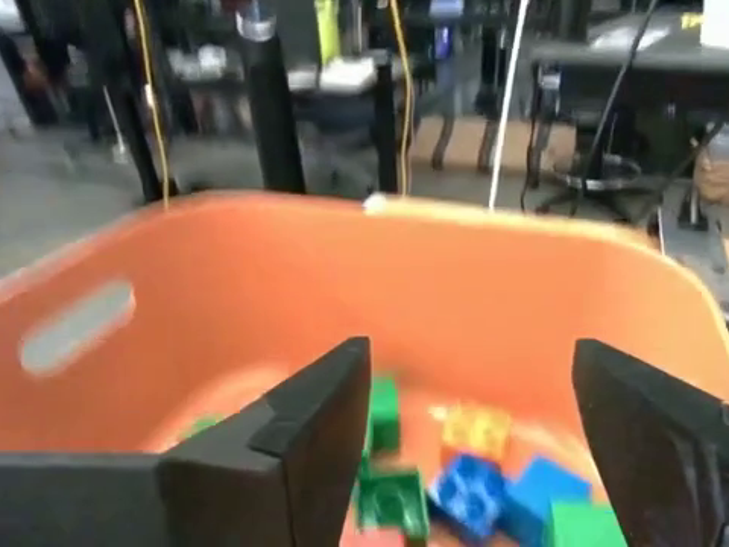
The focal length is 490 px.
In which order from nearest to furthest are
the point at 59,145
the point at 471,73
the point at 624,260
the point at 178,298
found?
1. the point at 624,260
2. the point at 178,298
3. the point at 471,73
4. the point at 59,145

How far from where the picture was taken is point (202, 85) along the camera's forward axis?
1.904 meters

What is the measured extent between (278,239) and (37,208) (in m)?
3.199

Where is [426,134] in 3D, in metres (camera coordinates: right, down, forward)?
(0.414, -0.921, 3.249)

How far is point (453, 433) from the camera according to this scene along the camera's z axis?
250 millimetres

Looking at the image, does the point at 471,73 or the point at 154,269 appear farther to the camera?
the point at 471,73

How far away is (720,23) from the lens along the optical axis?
55.3 centimetres

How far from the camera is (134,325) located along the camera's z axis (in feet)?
0.871

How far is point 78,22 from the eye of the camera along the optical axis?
1.926 m

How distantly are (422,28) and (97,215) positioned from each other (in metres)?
2.132

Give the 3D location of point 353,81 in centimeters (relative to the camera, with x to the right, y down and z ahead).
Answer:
(-3.4, -64.5, 166.9)

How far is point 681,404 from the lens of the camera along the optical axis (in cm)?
6.8

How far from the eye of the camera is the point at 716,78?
1.694 ft

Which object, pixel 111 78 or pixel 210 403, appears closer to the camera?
pixel 210 403

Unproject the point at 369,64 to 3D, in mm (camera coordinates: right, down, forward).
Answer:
(23, -753, 1785)

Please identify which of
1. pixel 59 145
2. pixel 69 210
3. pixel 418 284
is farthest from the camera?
pixel 59 145

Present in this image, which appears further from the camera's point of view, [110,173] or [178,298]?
[110,173]

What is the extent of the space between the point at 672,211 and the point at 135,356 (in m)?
0.466

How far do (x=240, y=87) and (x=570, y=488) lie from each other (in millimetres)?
1871

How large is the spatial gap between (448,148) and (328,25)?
121.6cm

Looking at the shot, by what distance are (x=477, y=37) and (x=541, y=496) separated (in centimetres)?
347.1

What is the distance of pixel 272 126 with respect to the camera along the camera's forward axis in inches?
63.83

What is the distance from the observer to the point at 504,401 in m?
0.270
